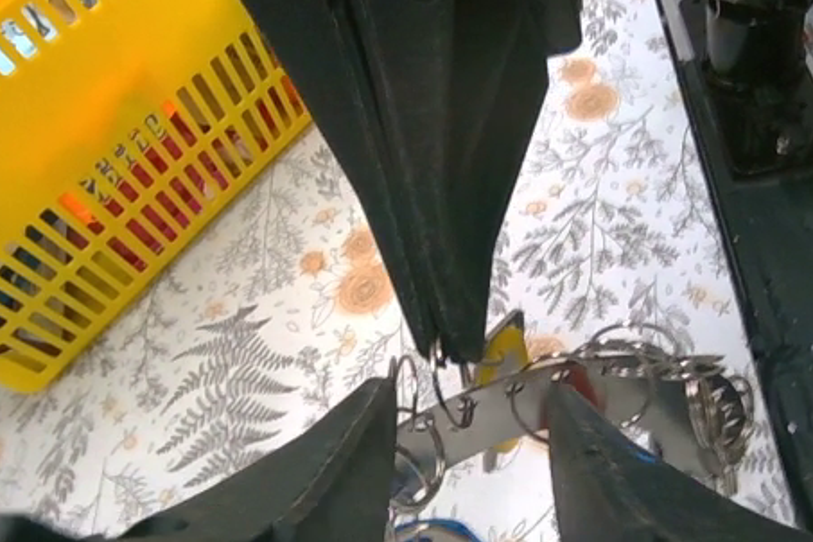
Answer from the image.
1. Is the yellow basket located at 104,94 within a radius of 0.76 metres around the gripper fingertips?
Yes.
